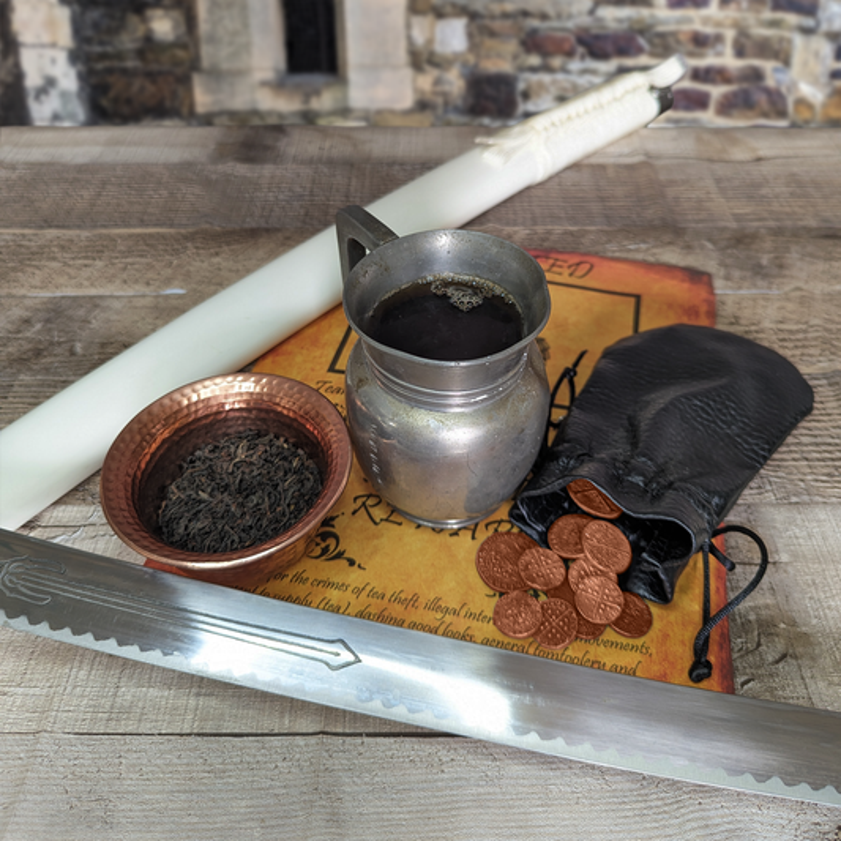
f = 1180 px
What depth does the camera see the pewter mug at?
46.6 centimetres
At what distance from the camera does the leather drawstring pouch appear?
52.7 centimetres
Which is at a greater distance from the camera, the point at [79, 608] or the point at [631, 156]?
the point at [631, 156]
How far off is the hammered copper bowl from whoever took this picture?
52.1 centimetres
